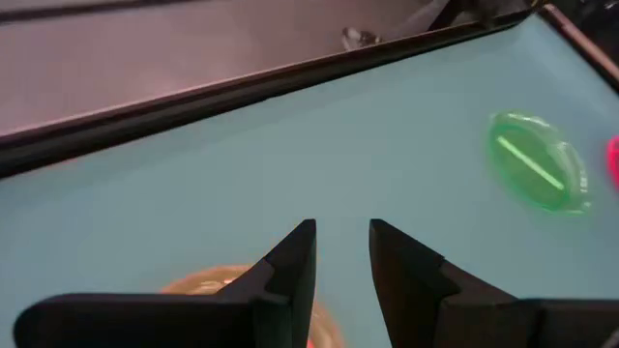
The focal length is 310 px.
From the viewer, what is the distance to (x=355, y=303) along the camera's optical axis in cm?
24.7

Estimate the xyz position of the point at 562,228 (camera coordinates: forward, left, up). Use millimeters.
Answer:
(354, -286, -59)

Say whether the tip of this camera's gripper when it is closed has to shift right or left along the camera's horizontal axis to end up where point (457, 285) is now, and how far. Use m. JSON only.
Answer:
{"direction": "right", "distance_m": 0.019}

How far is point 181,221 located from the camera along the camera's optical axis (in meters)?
0.237

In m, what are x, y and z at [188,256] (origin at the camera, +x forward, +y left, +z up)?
(0.227, 0.090, -0.058)

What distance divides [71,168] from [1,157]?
0.125 ft

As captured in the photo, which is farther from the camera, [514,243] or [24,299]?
[514,243]

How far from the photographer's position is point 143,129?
25.6 centimetres

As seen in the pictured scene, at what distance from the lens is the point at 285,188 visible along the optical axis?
0.904 ft

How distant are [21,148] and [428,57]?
44.9 centimetres

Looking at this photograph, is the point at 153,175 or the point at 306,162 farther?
the point at 306,162

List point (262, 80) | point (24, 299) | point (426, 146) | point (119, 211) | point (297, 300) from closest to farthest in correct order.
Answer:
point (297, 300) < point (24, 299) < point (119, 211) < point (262, 80) < point (426, 146)

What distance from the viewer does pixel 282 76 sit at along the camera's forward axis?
1.039ft

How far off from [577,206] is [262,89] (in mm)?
400

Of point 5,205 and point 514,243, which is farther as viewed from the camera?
point 514,243

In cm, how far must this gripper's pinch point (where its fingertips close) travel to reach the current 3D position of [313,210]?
16.4

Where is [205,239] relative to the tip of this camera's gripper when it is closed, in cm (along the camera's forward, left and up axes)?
(12.6, 9.1, -2.8)

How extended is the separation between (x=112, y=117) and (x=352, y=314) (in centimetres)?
24.6

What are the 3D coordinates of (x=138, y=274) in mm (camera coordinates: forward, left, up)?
(213, 119, -66)

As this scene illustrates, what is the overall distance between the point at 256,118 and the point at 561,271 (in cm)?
35.1

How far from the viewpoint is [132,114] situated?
0.254m

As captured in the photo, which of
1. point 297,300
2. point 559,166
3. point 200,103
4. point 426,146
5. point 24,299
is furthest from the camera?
point 559,166

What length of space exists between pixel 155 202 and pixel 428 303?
0.226m

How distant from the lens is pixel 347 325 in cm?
23.8

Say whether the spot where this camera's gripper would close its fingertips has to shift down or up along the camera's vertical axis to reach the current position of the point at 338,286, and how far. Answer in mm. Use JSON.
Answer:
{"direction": "down", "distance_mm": 68}

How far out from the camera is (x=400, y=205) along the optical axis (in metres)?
0.303

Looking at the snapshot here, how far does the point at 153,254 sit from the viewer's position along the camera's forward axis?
0.724ft
